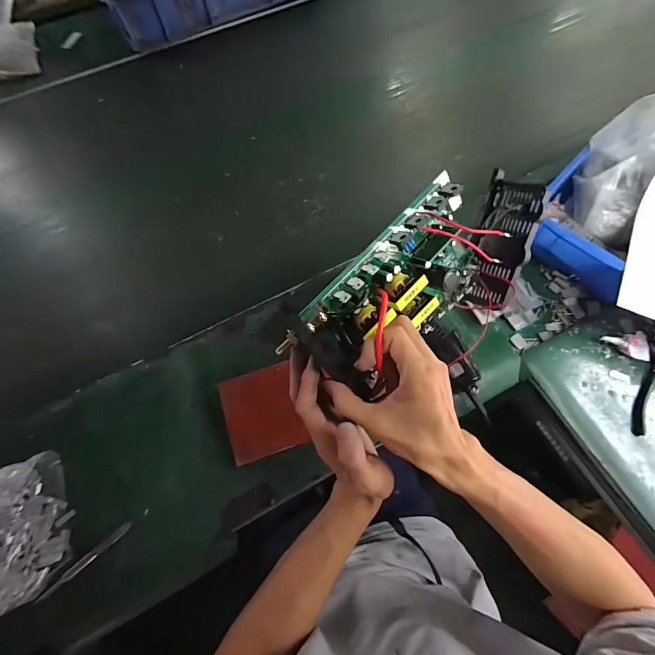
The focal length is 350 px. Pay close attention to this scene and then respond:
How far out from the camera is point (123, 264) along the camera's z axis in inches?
45.85

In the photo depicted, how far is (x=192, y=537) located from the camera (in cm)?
45.0

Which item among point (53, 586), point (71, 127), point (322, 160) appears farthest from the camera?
point (322, 160)

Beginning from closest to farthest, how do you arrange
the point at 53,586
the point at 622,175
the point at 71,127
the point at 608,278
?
the point at 53,586, the point at 608,278, the point at 622,175, the point at 71,127

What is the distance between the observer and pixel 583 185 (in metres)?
0.577

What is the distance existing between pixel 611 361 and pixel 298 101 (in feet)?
4.374

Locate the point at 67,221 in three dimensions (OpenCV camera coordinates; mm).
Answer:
(-821, -335, 1103)

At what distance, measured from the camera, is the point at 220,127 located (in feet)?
3.587

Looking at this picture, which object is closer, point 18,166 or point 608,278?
point 608,278

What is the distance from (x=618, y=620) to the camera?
10.86 inches

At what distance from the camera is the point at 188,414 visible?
0.505m

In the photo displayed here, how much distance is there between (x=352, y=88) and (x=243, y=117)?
53.7 centimetres

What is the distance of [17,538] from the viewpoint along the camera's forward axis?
1.409 feet

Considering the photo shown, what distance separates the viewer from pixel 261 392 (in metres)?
0.504

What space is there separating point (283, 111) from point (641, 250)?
3.928 feet

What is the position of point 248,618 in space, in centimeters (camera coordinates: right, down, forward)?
(-7.9, 29.1, 34.9)

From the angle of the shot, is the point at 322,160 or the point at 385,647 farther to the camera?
the point at 322,160

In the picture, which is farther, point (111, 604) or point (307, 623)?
point (111, 604)

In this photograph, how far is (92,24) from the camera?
95.9 centimetres

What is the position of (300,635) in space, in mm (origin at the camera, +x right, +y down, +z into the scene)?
(-26, 295, 334)

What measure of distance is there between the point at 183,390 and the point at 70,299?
99.6cm

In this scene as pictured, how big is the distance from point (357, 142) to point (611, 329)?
4.450ft

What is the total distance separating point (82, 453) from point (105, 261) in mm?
956
